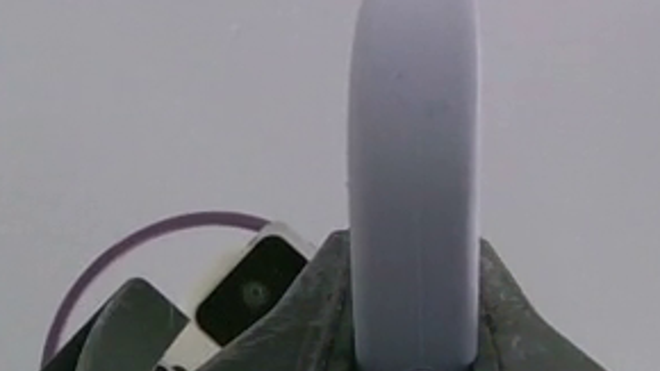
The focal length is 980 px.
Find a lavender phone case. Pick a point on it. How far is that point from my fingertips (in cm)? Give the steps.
Where the fingertips would meet: pixel (415, 252), depth: about 14.9 cm
Lavender phone case: pixel (410, 96), depth: about 9.3 cm
Forward = object depth - fingertip depth = 9.3 - 14.9 = -5.6 cm
Right of the fingertips: about 0.0 cm
Down from the fingertips: about -2.2 cm
Total distance = sqrt(forward^2 + right^2 + down^2) = sqrt((-5.6)^2 + 0.0^2 + (-2.2)^2) = 6.0 cm
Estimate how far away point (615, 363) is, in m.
0.95
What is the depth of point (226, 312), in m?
0.32
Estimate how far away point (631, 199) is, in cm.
96.6
